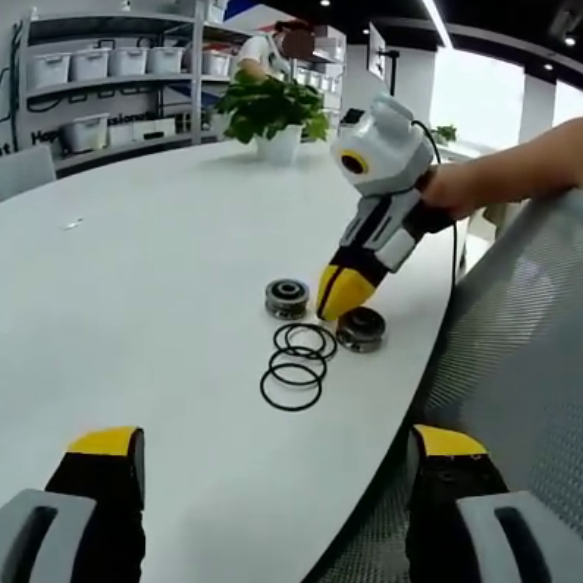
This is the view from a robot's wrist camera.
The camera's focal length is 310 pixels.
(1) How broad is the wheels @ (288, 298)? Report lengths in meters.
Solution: 0.039 meters
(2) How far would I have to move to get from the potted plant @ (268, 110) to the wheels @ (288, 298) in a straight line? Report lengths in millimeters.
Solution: 751 millimeters
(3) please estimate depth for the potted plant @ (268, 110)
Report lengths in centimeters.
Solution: 80.4 centimeters
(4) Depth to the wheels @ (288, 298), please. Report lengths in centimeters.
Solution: 27.9 centimeters
